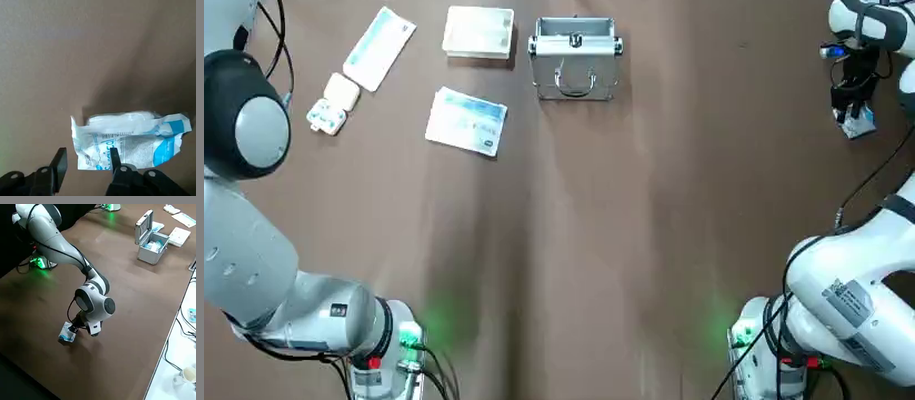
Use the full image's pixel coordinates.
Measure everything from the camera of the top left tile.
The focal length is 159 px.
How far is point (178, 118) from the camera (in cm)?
14.6
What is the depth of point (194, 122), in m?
0.17
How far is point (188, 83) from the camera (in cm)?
13.0
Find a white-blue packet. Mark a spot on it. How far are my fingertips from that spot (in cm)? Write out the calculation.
Where the fingertips would meet: at (89, 154), depth ≈ 15.6 cm
White-blue packet: at (130, 140), depth ≈ 15.7 cm
Forward = object depth - fingertip depth = 15.7 - 15.6 = 0.1 cm
Right of the fingertips ≈ 4.1 cm
Down from the fingertips ≈ -1.3 cm
Distance = √(forward² + right² + down²) = √(0.1² + 4.1² + (-1.3)²) = 4.3 cm
